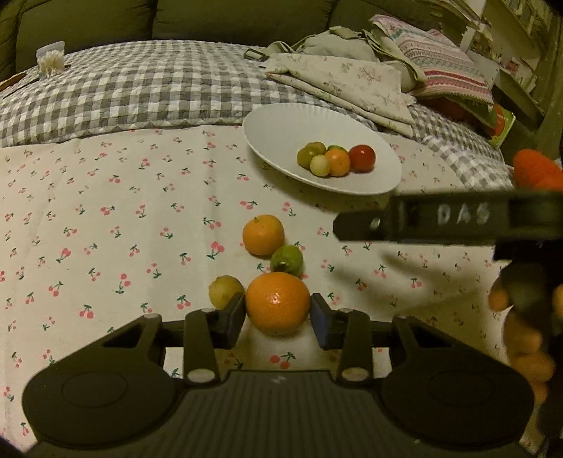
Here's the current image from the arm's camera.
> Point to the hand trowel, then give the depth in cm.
I'd need a view that shows the hand trowel, and this one doesn't.
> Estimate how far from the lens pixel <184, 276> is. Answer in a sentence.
In camera coordinates, pixel <184, 276> has a depth of 20.2 cm.
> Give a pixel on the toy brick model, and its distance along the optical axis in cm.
I don't see a toy brick model.
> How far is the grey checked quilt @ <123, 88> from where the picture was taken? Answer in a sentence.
The grey checked quilt @ <123, 88> is at a depth of 29.6 cm.
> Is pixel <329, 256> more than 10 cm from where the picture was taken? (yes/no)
yes
